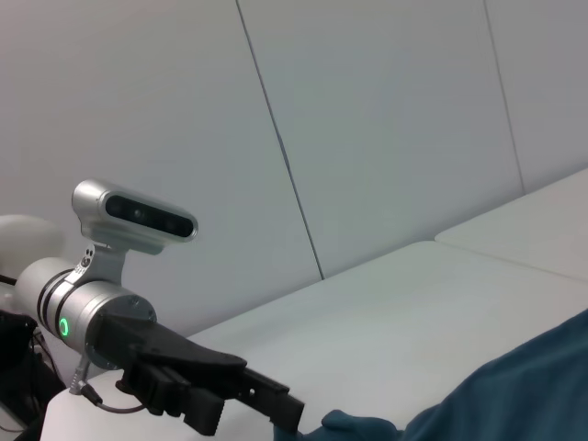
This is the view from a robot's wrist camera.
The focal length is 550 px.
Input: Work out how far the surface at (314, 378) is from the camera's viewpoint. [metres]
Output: 0.575
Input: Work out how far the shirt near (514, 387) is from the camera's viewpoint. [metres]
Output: 0.448
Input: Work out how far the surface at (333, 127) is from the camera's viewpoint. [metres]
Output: 0.840
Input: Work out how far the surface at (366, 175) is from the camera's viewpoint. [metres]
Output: 0.868
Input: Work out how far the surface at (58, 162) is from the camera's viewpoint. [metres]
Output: 0.731
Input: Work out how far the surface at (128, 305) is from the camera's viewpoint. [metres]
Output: 0.459
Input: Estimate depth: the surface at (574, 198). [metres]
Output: 0.845
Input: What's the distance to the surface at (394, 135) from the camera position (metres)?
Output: 0.873
